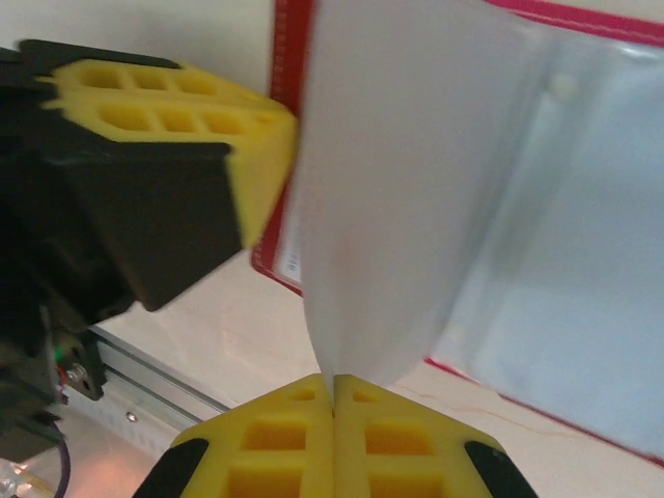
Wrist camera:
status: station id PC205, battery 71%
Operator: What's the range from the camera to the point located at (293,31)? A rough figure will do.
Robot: 5 in.
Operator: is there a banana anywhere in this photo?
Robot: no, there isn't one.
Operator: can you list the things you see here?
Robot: i can see yellow and black gripper fingers, a red-edged folder or booklet with clear plastic sheets, a metal rail and a pale surface.
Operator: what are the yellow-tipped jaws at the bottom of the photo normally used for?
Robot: they're used for gripping and holding things.
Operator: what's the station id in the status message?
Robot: the station id is PC205.
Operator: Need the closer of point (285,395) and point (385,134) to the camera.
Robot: Point (285,395).
